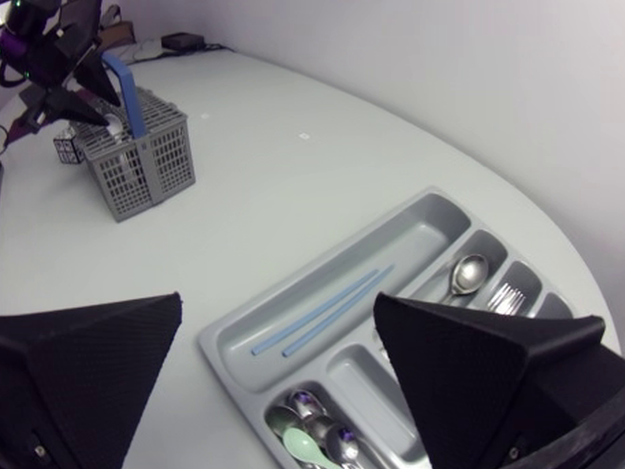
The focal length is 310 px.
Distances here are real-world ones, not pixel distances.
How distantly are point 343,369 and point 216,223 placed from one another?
0.25 meters

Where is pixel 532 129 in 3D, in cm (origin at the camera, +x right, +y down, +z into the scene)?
(44.9, -20.2, 48.3)

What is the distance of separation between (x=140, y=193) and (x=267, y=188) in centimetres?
19.1

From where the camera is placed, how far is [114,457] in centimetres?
5.0

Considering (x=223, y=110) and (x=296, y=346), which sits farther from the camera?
(x=223, y=110)

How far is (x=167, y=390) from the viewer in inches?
9.88

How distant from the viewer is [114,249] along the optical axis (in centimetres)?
35.7

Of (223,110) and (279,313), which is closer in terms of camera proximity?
(279,313)

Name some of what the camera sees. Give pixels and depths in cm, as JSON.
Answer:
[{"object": "spoon", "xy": [468, 276], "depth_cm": 36.0}]

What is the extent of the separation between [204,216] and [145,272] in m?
0.12

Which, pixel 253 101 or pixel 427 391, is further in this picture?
pixel 253 101

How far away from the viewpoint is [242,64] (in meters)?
0.92

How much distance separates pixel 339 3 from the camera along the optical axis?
642mm

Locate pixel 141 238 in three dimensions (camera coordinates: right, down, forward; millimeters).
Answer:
(-229, 7, 375)

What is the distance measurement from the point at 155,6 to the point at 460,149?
1895 mm

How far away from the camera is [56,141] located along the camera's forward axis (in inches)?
17.49

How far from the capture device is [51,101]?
0.760ft

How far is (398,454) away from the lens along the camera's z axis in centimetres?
22.2
